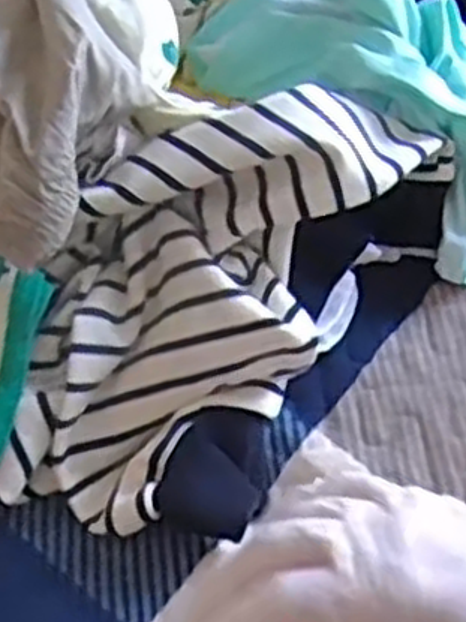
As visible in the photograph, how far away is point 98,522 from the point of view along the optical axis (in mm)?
520

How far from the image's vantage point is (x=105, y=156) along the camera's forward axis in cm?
52.8

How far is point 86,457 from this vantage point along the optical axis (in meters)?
0.528

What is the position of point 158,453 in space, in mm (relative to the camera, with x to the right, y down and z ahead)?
(-36, 69, 512)

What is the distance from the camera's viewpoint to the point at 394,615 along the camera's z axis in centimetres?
34.7

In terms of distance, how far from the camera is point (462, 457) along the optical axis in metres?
0.518

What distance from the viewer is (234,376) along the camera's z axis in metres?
0.519

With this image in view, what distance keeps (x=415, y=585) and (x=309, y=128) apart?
236 millimetres

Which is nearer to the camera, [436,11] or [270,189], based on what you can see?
[270,189]

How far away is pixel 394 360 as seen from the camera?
21.82 inches

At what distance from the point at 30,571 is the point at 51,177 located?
19.0cm

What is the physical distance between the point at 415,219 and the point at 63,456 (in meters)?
0.229

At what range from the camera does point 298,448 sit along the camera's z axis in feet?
1.743

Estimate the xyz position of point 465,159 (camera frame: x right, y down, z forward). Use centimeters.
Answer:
(12.7, -8.2, 54.2)

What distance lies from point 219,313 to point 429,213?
5.68 inches

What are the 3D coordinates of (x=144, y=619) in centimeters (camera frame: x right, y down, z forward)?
(-4.0, 14.3, 50.0)

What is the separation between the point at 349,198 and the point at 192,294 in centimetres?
9.2

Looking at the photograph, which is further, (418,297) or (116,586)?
(418,297)

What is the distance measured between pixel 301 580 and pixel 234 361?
166 millimetres

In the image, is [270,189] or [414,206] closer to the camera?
[270,189]

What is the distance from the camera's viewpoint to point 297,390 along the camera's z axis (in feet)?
1.789
